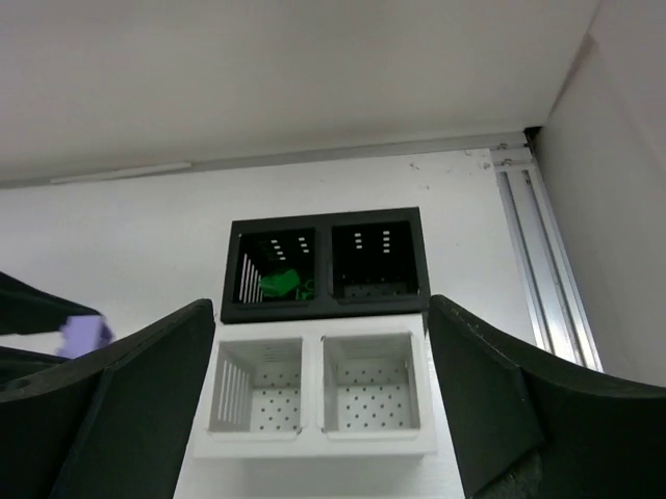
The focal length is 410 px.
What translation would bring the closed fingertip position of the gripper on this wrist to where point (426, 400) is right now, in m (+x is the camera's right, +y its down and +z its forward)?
(0.075, 0.095, 0.166)

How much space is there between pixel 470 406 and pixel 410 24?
471mm

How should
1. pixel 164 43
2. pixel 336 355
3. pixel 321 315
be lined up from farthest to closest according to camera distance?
pixel 164 43, pixel 336 355, pixel 321 315

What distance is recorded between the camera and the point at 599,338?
466 mm

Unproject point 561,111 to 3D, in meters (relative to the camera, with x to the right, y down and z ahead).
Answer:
(0.305, -0.190, 0.549)

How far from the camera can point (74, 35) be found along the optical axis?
46.7 centimetres

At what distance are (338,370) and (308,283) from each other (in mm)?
101

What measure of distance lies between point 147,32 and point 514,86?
0.46 metres

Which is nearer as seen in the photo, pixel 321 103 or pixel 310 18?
pixel 310 18

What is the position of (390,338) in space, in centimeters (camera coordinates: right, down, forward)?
(4.7, 7.3, 35.0)

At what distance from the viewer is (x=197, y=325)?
12.7 centimetres

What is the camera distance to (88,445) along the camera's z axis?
2.82 inches

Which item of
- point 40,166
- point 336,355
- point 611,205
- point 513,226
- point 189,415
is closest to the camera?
point 189,415

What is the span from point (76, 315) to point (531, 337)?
43.6 cm

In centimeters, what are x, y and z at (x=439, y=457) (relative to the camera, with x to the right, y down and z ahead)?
(10.5, 20.7, 41.2)

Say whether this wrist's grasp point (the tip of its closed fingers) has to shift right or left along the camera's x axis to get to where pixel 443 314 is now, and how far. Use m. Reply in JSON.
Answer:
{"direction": "right", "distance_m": 0.038}

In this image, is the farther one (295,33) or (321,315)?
(295,33)

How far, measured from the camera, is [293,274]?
45.3cm

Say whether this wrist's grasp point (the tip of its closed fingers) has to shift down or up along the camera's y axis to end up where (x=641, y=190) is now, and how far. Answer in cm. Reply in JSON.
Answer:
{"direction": "up", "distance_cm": 8.0}

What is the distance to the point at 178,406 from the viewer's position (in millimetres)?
112

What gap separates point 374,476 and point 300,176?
1.303 feet

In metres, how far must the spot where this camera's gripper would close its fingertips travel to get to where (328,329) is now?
0.21

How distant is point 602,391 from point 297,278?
402mm

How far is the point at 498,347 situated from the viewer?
0.307ft

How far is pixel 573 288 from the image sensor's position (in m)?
0.50

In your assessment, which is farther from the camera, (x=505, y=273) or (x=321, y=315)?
(x=505, y=273)

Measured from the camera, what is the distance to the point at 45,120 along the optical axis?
58.2cm
